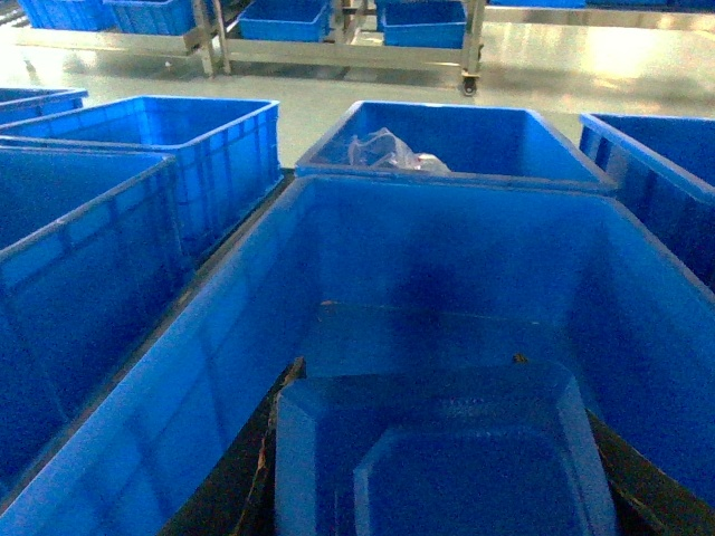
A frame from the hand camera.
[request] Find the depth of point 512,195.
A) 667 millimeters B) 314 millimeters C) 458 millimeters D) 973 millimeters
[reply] C
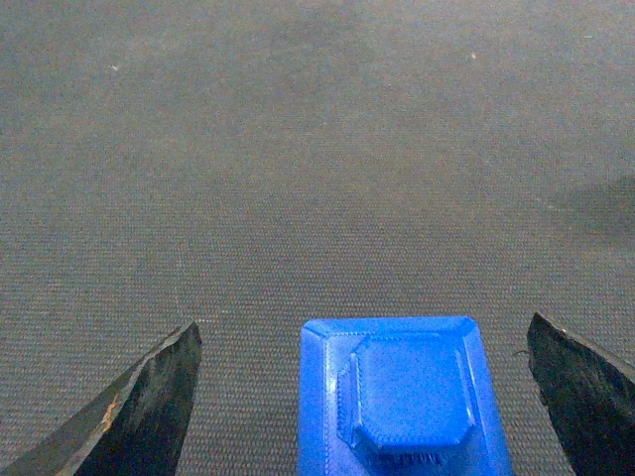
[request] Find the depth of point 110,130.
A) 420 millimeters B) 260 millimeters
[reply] B
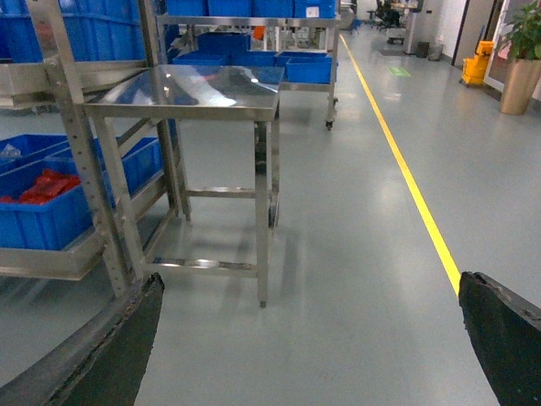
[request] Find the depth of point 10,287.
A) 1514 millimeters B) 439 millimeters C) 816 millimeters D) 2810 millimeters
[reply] A
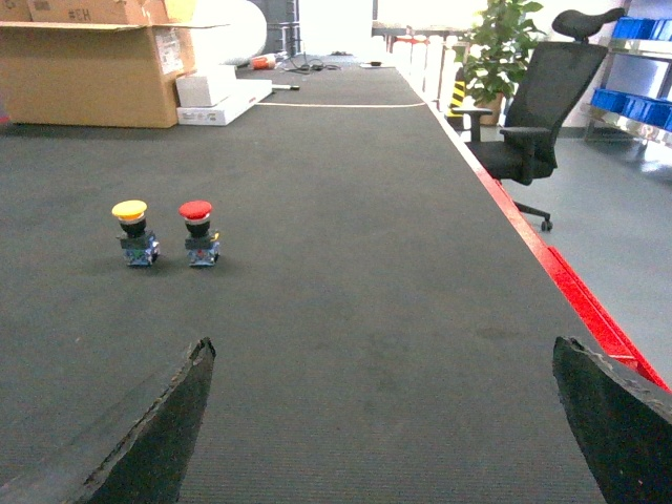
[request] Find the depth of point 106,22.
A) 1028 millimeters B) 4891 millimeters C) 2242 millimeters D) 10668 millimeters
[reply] A
